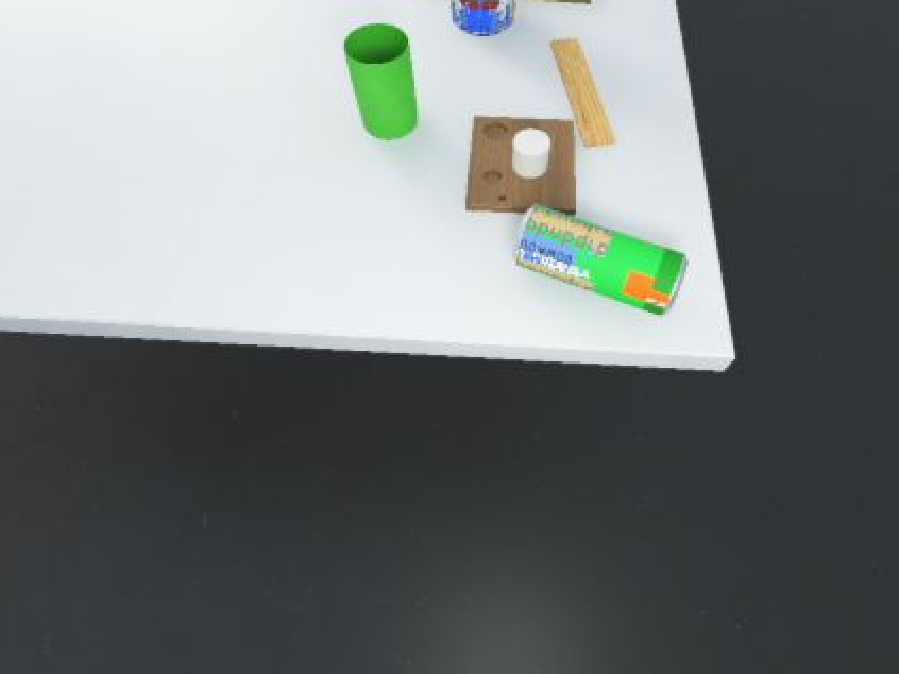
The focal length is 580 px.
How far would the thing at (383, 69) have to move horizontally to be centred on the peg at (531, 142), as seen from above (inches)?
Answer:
6.1 in
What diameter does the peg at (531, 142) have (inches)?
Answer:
1.3 in
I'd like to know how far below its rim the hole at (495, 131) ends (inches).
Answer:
0.2 in
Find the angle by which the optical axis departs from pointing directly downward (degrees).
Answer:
27°
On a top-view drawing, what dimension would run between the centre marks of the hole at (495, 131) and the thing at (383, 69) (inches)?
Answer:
4.3 in
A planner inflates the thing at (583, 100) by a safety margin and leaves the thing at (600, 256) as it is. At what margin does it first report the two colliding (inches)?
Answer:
4.7 in
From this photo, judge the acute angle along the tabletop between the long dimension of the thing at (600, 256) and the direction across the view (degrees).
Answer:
25°
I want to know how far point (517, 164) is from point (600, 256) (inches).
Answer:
5.6 in
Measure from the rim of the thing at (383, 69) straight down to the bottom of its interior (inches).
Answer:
3.3 in
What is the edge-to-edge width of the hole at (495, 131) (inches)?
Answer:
1.0 in
